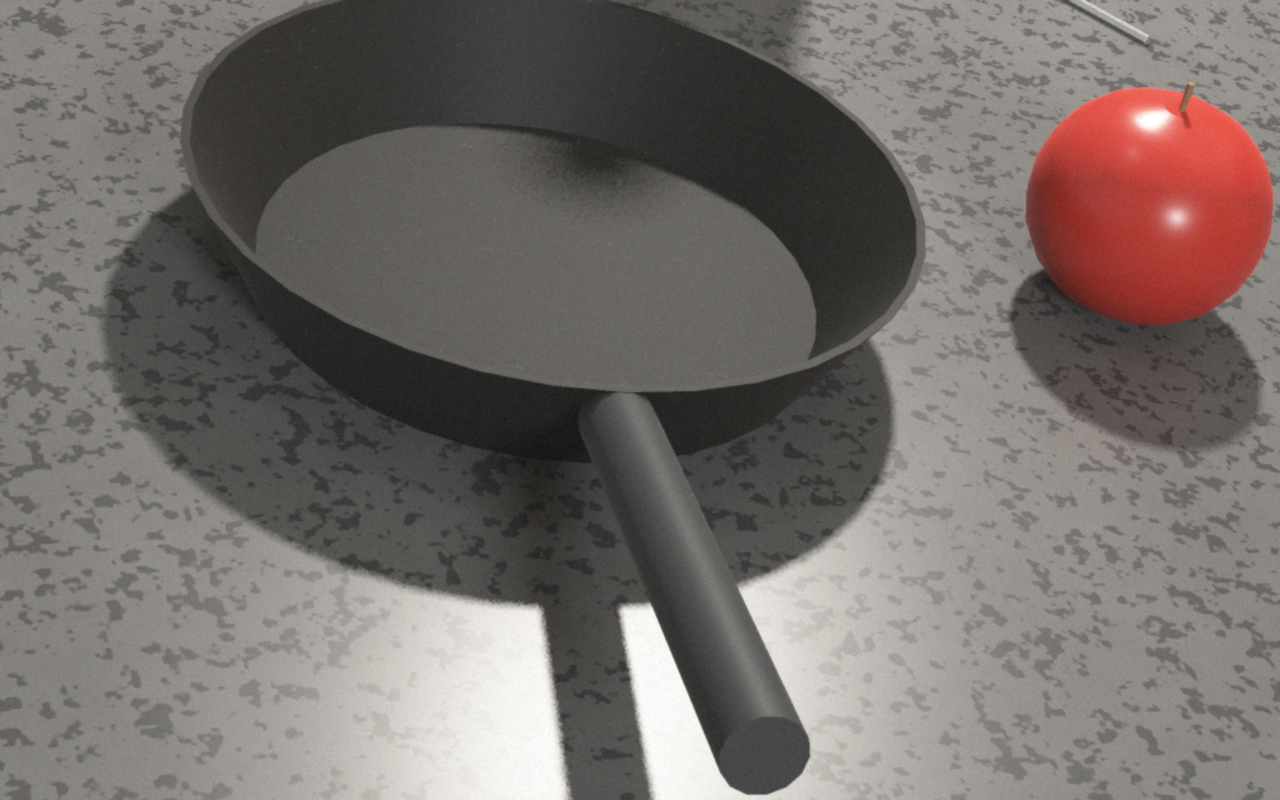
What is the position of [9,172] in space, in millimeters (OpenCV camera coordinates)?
(-207, -75, 845)

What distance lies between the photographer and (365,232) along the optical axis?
847 millimetres

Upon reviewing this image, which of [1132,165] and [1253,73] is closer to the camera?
[1132,165]

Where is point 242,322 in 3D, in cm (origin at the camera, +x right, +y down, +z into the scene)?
(-12.4, -2.4, 80.1)

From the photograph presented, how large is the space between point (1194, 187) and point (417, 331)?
25.9 centimetres

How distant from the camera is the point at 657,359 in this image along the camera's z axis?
81.9 centimetres

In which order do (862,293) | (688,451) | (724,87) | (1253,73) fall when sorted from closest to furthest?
1. (688,451)
2. (862,293)
3. (724,87)
4. (1253,73)

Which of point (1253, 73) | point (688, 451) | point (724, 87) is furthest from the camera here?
point (1253, 73)

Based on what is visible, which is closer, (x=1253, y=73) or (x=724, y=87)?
(x=724, y=87)

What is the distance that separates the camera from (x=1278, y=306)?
0.924 metres

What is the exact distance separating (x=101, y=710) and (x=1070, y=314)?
15.27 inches

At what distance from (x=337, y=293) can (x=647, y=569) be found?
20.1cm

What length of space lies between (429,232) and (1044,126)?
0.903 feet

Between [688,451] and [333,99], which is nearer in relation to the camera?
[688,451]

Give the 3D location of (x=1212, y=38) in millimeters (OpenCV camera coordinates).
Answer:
(243, -153, 1093)

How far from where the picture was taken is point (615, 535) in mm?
750

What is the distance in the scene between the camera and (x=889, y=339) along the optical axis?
2.823 feet

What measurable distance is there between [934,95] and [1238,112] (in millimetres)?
132

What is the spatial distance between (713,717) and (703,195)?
342mm

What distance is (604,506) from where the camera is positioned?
760 millimetres

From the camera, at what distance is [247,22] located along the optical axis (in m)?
0.954

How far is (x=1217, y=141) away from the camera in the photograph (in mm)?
855

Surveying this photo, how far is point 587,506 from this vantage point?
2.489ft
